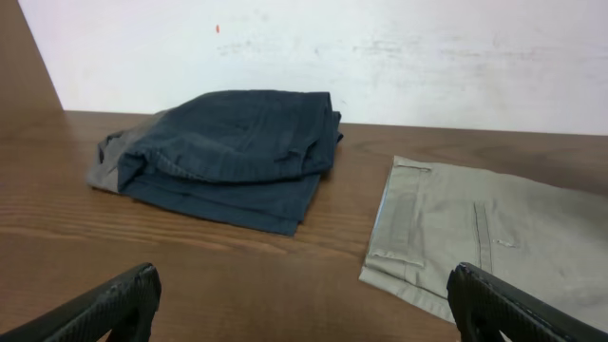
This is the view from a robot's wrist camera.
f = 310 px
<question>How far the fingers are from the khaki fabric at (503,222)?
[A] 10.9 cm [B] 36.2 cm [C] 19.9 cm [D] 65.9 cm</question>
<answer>[B] 36.2 cm</answer>
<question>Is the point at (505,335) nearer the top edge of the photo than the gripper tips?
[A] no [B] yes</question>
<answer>[A] no</answer>
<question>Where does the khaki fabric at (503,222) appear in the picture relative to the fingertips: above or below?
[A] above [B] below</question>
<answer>[A] above</answer>
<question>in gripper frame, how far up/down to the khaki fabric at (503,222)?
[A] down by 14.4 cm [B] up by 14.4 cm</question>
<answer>[A] down by 14.4 cm</answer>
